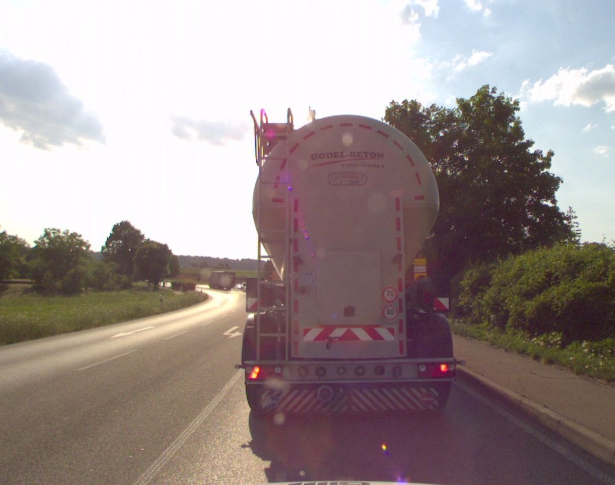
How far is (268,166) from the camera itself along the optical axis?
6.72m

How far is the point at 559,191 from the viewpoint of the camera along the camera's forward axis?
24.7 metres

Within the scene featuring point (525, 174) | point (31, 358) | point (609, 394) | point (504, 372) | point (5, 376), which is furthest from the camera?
point (525, 174)

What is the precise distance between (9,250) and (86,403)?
7737 cm

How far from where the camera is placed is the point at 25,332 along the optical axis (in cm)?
1594

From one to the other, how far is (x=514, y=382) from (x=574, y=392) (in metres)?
0.83

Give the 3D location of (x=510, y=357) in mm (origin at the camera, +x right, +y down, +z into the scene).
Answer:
(4229, 2359, 10417)

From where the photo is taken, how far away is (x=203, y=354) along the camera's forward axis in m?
12.1

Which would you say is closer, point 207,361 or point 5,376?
point 5,376

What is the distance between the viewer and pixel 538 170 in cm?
2693

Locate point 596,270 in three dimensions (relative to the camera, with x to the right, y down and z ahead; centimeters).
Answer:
(589, 57, 1031)

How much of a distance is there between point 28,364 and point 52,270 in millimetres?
73639

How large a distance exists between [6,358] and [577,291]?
1238 cm

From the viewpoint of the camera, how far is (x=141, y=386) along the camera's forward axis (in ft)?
26.8

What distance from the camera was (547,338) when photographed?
35.6 feet

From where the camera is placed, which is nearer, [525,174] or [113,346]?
[113,346]

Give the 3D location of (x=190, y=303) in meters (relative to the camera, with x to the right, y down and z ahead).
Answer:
(-9.87, 5.20, 43.61)

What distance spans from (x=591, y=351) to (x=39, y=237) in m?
80.4

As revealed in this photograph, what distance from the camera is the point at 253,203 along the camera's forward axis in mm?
6749

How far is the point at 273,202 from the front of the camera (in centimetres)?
655

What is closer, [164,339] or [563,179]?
[164,339]

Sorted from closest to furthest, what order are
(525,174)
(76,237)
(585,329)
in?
(585,329), (525,174), (76,237)

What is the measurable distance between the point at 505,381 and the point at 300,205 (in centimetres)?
407
